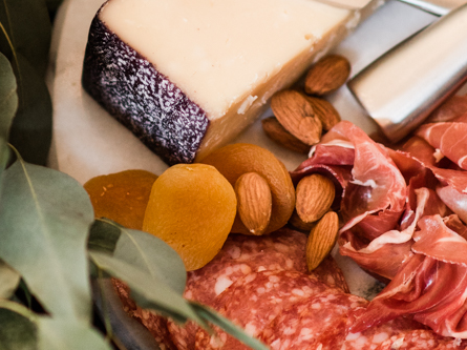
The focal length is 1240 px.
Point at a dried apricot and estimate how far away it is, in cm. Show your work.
Position in the image: (191, 211)
Edge pixels: (186, 162), (197, 267)
Size in the image = sqrt((197 - 186)^2 + (267 - 162)^2) = 106 px
Real size: about 4.2 cm
Depth = focal length * real size / size in the image = 1240 * 4.2 / 106 = 49.1 cm
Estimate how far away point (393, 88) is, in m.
0.543
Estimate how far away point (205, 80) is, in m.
0.517
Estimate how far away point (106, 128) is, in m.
0.551
